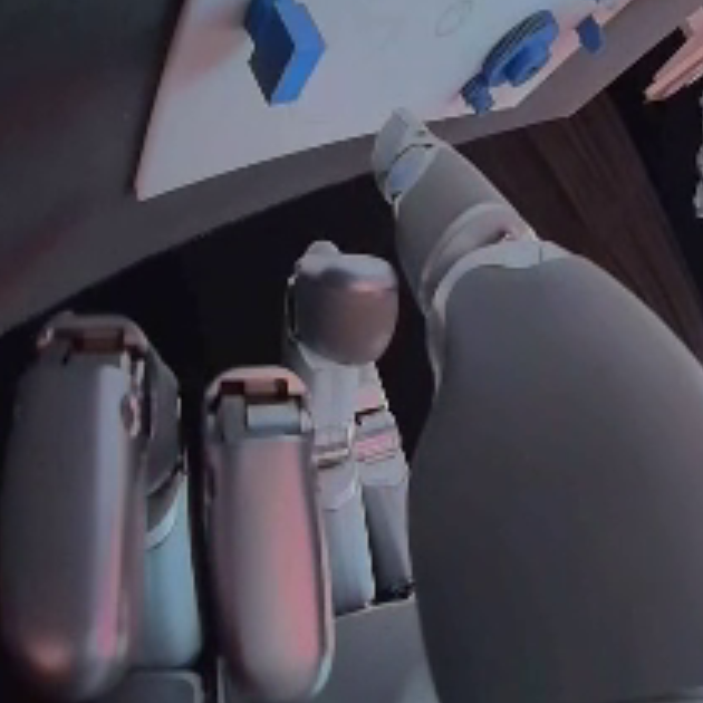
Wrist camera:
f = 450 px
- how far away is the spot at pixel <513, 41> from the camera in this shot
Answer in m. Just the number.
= 0.239
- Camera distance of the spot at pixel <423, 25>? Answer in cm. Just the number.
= 18.4
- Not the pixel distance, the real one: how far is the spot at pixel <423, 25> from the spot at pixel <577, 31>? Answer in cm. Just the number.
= 20.4
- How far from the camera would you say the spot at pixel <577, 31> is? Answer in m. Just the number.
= 0.295
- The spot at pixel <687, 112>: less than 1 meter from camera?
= Nope.
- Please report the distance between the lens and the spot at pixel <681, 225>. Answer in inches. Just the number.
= 86.1
